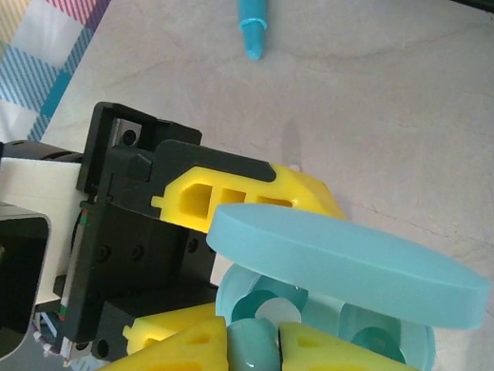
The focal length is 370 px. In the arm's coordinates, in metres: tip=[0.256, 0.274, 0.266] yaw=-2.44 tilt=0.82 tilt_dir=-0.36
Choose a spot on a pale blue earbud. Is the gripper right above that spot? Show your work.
Pale blue earbud: at (254, 352)
Going straight down, the gripper lands at: (396, 302)
Error right in the image ≈ 0.008 m (measured parallel to the ground, though from here the point appears left of the landing spot)
Error up in the image ≈ 0.001 m
Image right, in the arm's axes = (cos(yaw), sin(yaw)) = (cos(-2.44), sin(-2.44)) = (-0.764, -0.645)
Image up, in the arm's axes = (-sin(yaw), cos(yaw)) = (0.645, -0.764)
Move = error right × image right + error up × image up = 0.008 × (-0.764, -0.645) + 0.001 × (0.645, -0.764) = (-0.005, -0.006) m
New position = tip + move = (0.256, 0.274) + (-0.005, -0.006) = (0.251, 0.268) m
Distance to move = √((-0.005)² + (-0.006)²) = 0.008 m
Lined up (within 0.02 m)? 0.008 < 0.02, so yes
